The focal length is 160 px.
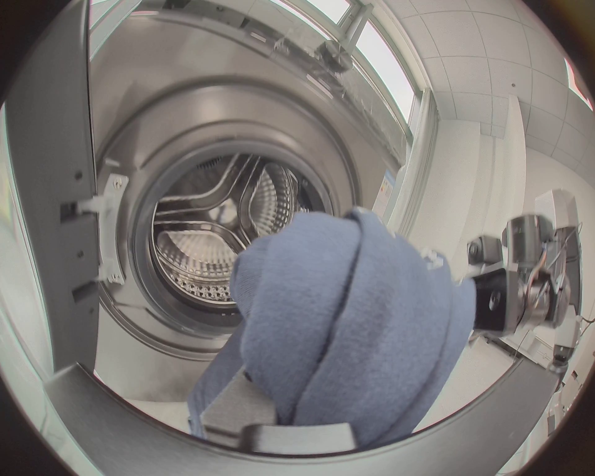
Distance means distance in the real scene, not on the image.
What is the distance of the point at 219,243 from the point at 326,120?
0.441m

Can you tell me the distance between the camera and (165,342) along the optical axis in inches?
7.36

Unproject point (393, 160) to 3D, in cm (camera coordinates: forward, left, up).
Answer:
(31.4, -22.0, 17.7)

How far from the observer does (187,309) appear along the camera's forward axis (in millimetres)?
228

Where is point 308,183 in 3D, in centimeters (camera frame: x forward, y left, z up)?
(23.7, -1.7, 8.2)

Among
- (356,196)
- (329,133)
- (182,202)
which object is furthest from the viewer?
(182,202)

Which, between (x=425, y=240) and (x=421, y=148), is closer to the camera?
(x=421, y=148)

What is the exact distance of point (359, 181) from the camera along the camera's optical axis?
28.5cm

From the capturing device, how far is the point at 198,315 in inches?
9.30

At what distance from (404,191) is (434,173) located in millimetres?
899

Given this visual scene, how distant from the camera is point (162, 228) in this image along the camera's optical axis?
0.374 m

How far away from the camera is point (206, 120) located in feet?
0.449

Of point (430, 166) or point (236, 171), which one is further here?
point (430, 166)

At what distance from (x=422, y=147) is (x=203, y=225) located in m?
2.367

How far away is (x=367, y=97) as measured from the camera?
21.8 cm

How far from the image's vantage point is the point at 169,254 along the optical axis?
0.383 metres

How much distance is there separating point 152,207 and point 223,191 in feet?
0.996

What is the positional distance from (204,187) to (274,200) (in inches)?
8.86

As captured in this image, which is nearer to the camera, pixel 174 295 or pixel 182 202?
pixel 174 295

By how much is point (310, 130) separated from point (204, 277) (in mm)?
485

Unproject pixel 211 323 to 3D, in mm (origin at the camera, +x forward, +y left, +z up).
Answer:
(241, 150, -151)

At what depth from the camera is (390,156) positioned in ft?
0.990

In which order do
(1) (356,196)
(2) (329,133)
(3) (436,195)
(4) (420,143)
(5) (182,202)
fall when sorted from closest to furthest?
1. (2) (329,133)
2. (1) (356,196)
3. (5) (182,202)
4. (4) (420,143)
5. (3) (436,195)
